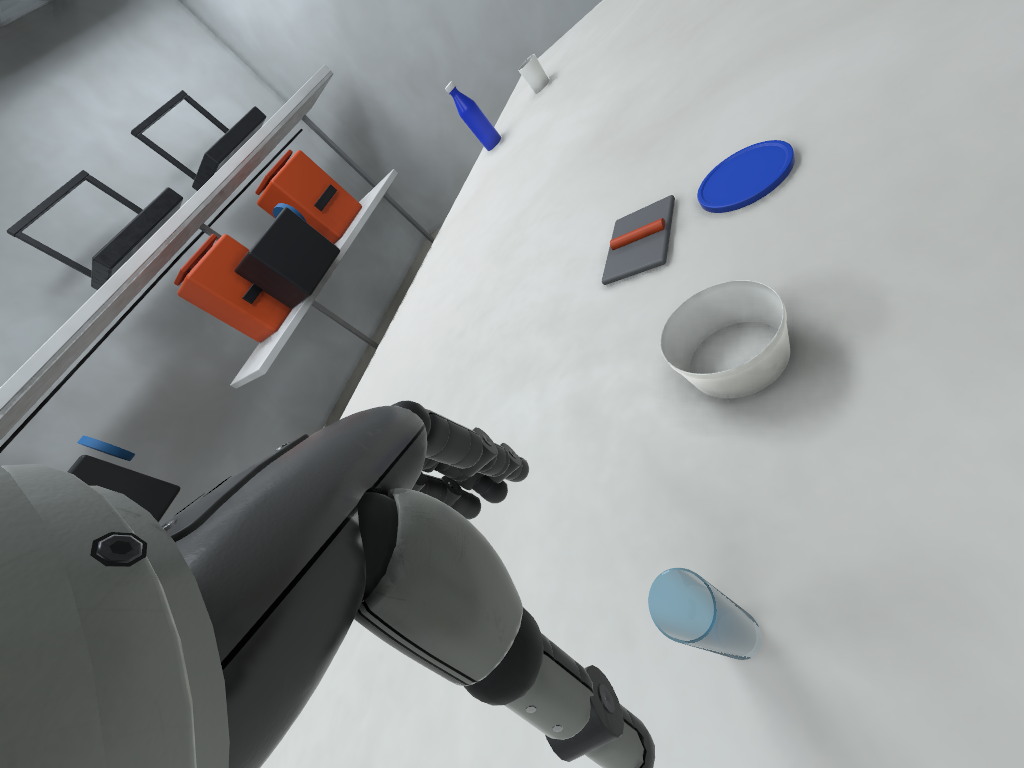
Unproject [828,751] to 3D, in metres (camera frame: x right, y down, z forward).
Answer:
(0.169, 0.196, 0.217)

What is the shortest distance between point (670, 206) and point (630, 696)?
21.37 inches

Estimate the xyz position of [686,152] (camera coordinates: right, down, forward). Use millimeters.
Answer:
(260, -345, 606)

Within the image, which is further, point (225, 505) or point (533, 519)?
point (533, 519)

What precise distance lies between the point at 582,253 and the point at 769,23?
1.539 feet

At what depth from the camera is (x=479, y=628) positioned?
0.074 m

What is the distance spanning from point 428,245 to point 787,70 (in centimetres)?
387.7

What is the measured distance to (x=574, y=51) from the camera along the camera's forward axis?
4.463 ft

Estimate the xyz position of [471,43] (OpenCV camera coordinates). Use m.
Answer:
(-0.268, -2.254, 2.696)

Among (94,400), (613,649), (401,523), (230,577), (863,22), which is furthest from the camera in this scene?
(94,400)

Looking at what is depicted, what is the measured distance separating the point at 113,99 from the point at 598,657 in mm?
4062

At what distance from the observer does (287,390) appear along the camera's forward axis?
3.130 metres

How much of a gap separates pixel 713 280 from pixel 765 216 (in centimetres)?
8.9

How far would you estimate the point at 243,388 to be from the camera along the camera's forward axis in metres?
2.922

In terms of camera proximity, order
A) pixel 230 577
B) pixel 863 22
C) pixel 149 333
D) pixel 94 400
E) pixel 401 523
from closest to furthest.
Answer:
pixel 230 577
pixel 401 523
pixel 863 22
pixel 94 400
pixel 149 333

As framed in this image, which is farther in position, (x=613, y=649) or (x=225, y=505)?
(x=613, y=649)

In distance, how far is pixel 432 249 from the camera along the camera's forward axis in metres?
1.220

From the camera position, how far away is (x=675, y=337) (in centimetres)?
39.1

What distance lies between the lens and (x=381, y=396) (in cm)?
87.8

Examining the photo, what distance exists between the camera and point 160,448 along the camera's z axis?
2553mm

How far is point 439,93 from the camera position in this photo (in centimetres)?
302.8

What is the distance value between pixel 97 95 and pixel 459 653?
4.070 m

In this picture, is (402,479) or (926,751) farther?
(926,751)
